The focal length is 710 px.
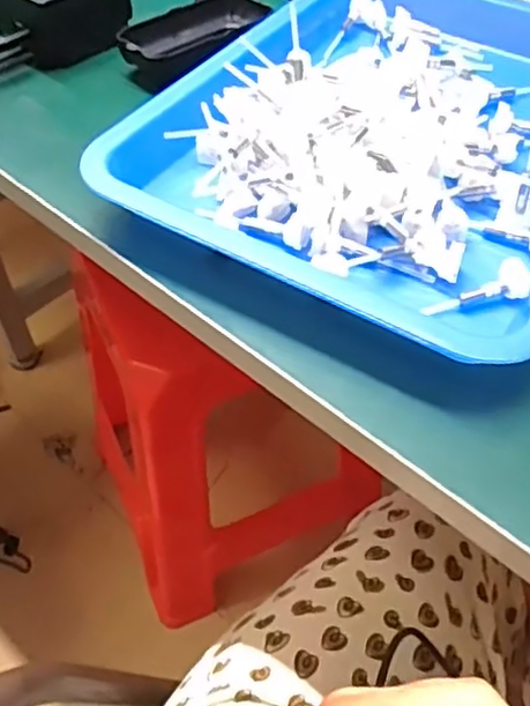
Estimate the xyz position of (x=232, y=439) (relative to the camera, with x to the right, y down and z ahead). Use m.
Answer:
(-0.052, 0.139, 1.143)

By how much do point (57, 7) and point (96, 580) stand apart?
810 mm

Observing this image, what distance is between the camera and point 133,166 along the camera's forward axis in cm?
40.2

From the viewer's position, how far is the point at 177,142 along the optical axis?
42.2cm

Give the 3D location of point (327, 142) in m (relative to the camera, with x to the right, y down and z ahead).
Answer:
(0.034, -0.113, 0.384)

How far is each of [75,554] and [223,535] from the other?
0.292 meters

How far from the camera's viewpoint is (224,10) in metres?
0.531

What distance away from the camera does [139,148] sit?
404mm

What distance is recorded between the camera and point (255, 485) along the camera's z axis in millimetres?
1171

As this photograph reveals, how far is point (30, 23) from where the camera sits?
1.592ft

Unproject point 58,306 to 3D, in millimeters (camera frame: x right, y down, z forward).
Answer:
(-367, -82, 1270)

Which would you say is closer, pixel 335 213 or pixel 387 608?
pixel 335 213

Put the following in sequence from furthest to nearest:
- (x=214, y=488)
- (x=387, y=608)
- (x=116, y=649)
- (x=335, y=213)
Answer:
(x=214, y=488) → (x=116, y=649) → (x=387, y=608) → (x=335, y=213)

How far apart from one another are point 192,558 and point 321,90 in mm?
641

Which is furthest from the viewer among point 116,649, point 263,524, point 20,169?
point 116,649

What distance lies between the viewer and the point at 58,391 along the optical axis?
50.40 inches

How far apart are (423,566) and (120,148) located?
357 mm

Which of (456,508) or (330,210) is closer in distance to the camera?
(456,508)

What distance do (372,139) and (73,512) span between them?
0.874m

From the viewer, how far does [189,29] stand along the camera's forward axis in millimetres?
522

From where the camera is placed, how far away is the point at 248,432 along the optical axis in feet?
3.771

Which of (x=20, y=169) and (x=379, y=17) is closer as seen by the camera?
(x=20, y=169)

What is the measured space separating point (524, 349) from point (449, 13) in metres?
0.331
